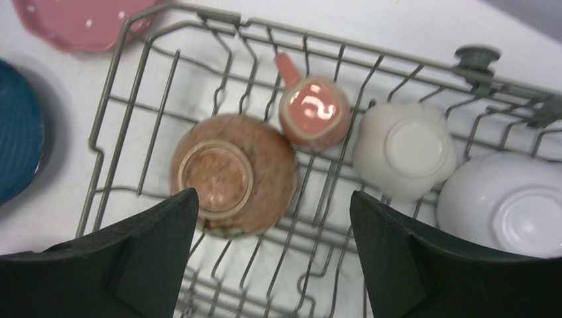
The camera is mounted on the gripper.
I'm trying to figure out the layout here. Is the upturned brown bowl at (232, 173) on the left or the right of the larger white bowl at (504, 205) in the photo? left
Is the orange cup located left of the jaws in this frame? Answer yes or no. no
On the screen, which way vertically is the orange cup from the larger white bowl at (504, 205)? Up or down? up
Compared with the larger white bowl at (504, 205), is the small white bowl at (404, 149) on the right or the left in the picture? left
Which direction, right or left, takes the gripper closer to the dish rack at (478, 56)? right
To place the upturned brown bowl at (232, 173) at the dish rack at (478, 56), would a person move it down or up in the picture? up
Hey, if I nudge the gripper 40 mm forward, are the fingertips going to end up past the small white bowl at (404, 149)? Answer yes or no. no
